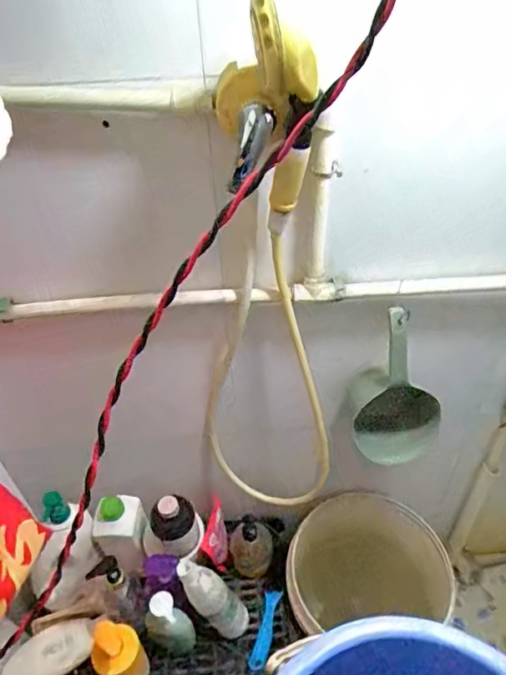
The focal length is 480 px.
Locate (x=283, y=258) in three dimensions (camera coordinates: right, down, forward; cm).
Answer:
(4.0, -10.2, 62.4)

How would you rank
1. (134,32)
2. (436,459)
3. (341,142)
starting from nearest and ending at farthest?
(134,32)
(341,142)
(436,459)

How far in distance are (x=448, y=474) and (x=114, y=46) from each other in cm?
99.3

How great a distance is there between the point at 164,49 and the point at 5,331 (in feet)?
1.412

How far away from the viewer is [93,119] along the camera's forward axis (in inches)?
20.67

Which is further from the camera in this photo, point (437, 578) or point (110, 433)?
point (437, 578)

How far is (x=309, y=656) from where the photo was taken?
47.5 centimetres

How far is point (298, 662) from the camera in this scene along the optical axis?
47.3cm

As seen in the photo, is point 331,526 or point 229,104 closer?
point 229,104

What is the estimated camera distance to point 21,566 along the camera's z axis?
63.6 centimetres

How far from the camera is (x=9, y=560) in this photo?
24.21 inches

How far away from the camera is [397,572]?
1.056m

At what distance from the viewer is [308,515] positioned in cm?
101.3

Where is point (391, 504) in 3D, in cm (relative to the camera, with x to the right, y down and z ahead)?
(30.0, 36.1, 104.6)

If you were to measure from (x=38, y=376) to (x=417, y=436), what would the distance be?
613mm

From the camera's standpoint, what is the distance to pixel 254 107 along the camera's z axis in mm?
451

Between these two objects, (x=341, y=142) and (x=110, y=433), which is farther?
(x=110, y=433)

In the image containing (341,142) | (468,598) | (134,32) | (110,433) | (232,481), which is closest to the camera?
(134,32)

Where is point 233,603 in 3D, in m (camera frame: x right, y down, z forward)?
(-0.037, 0.500, 0.912)

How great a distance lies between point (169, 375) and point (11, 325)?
0.777ft

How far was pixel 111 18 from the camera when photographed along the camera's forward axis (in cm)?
41.7

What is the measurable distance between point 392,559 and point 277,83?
995mm

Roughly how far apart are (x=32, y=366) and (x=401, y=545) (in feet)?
2.749
